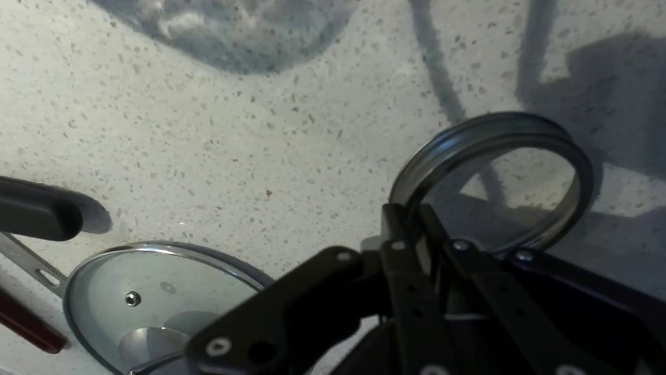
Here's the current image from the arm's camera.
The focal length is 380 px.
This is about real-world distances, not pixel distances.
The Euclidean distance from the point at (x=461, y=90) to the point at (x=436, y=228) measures 0.067 metres.
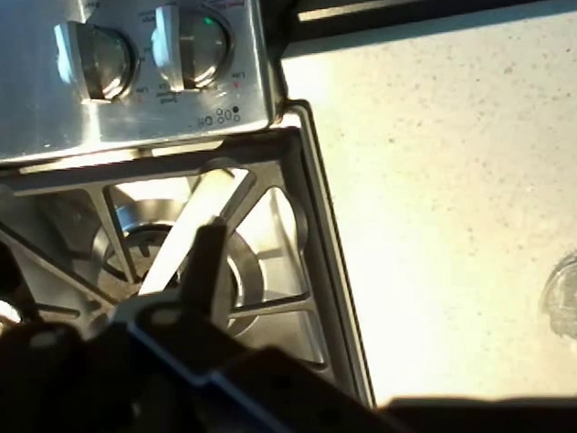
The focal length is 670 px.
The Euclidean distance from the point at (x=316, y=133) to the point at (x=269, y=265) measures 0.107 metres.
